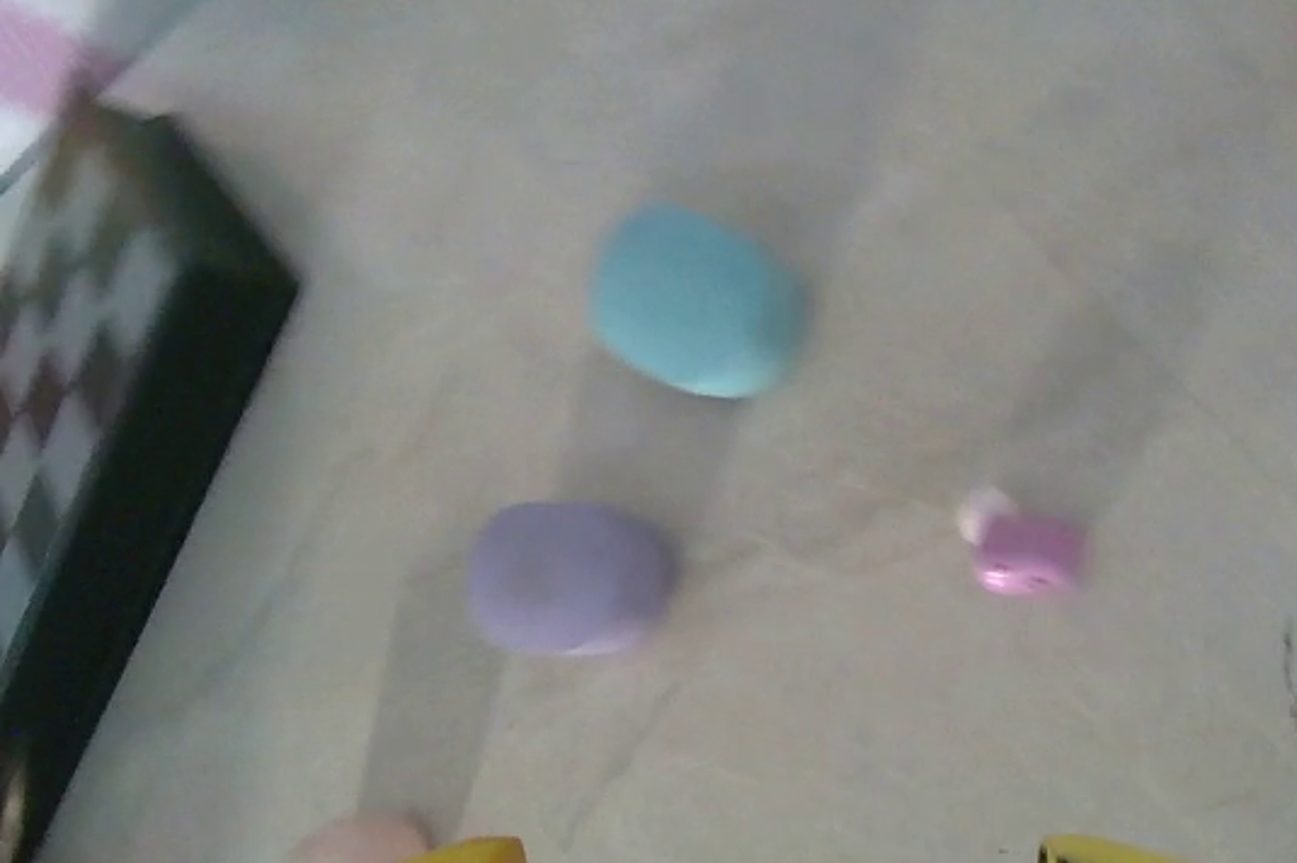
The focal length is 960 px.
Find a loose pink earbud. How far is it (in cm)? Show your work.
Position in the image: (1024, 549)
Edge pixels: (998, 592), (1032, 512)
Size in pixels = √((1032 - 998)² + (592 - 512)²) = 87 px
Physical size ≈ 1.8 cm
Distance = focal length × physical size / size in pixels = 960 × 1.8 / 87 = 19.9 cm
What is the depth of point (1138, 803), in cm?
18.7
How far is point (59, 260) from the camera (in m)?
0.429
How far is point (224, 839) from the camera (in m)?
0.380
